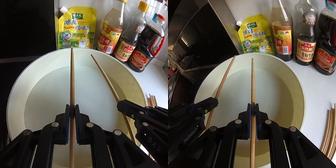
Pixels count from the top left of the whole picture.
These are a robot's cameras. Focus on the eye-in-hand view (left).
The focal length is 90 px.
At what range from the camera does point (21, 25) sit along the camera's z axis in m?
0.167

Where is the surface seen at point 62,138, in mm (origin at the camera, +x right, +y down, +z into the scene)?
(-17, 46, 64)

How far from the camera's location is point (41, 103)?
189 millimetres

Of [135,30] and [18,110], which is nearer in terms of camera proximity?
[18,110]

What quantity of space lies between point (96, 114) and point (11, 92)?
0.188 metres

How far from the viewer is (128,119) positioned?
0.129m

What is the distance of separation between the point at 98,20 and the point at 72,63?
213 millimetres

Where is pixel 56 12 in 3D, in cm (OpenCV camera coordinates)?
(-6.6, -18.9, 17.6)

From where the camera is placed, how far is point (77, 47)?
301 millimetres

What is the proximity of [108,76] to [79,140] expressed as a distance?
0.218 metres

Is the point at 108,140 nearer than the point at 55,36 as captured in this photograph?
Yes

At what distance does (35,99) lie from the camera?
0.619 feet

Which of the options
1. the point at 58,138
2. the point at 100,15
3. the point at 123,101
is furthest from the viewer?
the point at 100,15

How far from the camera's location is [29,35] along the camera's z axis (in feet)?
0.663

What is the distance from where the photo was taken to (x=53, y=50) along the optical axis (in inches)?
10.44

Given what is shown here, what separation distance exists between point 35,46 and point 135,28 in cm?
32.0

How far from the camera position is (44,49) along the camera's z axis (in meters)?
0.255
